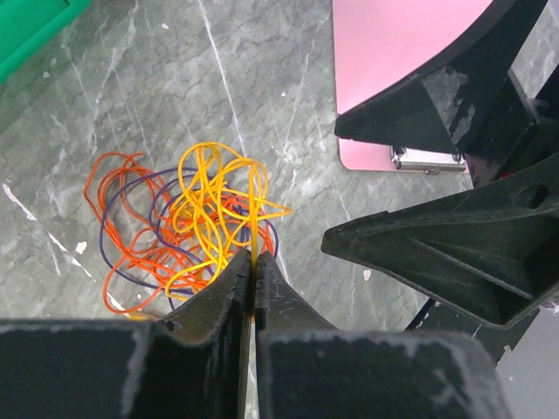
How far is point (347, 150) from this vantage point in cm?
34.9

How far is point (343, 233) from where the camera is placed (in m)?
0.156

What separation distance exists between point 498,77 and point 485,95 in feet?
0.034

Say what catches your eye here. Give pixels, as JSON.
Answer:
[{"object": "cables", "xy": [182, 223]}]

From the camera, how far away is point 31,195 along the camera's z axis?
0.250 metres

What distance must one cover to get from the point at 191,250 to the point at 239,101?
0.418ft

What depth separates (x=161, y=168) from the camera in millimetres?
285

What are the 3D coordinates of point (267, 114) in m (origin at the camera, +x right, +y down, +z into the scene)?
(-0.010, -0.081, 0.322)

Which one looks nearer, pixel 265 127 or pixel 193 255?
pixel 193 255

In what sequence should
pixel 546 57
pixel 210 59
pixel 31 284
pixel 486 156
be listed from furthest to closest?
pixel 546 57, pixel 210 59, pixel 31 284, pixel 486 156

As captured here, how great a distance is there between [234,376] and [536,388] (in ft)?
1.702

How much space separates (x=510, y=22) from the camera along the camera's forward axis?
0.560ft

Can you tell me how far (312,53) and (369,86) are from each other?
6.5 centimetres

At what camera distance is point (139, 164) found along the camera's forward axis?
0.278 meters

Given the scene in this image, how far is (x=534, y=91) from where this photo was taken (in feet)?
1.529

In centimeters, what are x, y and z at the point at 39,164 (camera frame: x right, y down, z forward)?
(-16.4, -3.1, 25.2)

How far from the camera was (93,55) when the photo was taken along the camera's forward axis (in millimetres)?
268

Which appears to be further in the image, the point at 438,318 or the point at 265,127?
the point at 438,318
